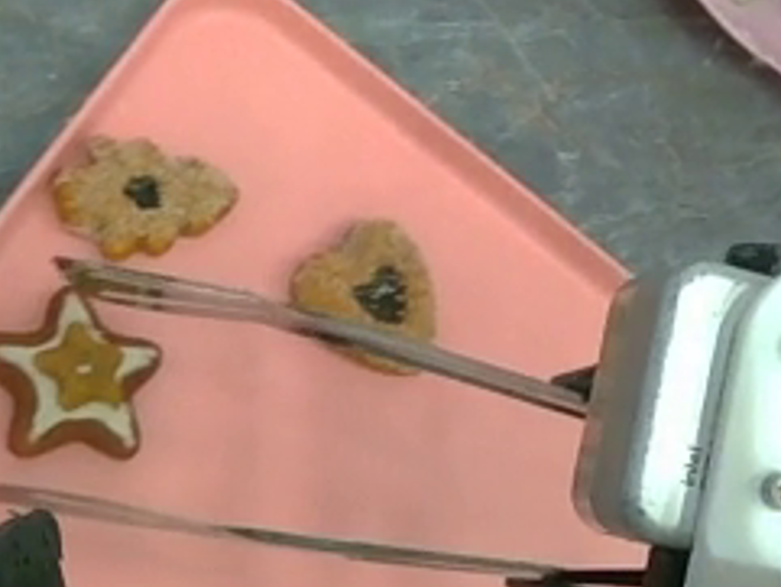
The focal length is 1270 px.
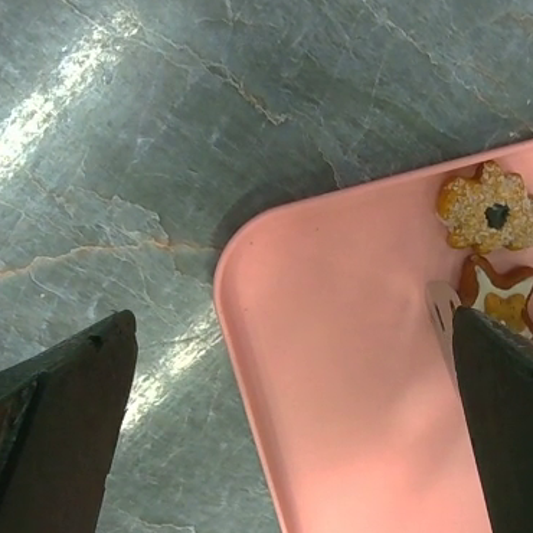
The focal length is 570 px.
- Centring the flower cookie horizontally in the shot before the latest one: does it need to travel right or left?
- right
